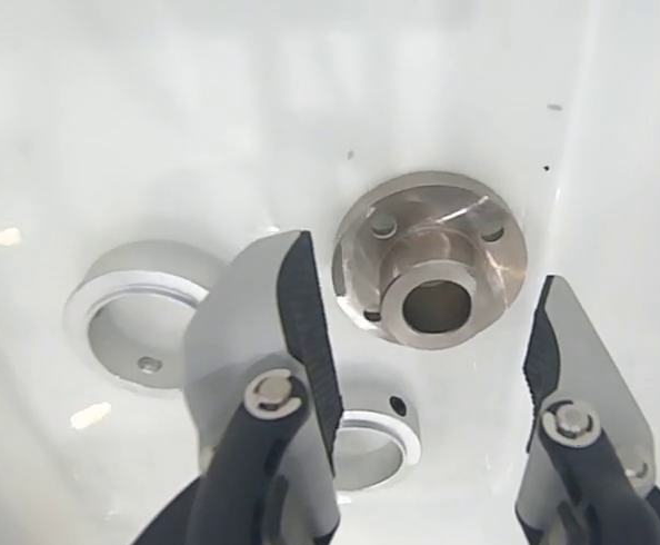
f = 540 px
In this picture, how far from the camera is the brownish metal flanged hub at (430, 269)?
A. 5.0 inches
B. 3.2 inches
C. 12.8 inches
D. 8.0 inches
A.
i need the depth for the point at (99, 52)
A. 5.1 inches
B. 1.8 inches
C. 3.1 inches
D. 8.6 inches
A.
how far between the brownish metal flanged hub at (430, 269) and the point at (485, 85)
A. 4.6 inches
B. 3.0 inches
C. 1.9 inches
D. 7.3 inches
C.
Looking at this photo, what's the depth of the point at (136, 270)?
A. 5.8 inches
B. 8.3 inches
A.
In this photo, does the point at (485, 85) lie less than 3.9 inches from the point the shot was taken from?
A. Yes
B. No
B.
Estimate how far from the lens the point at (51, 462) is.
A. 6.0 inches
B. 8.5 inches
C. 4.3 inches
B.
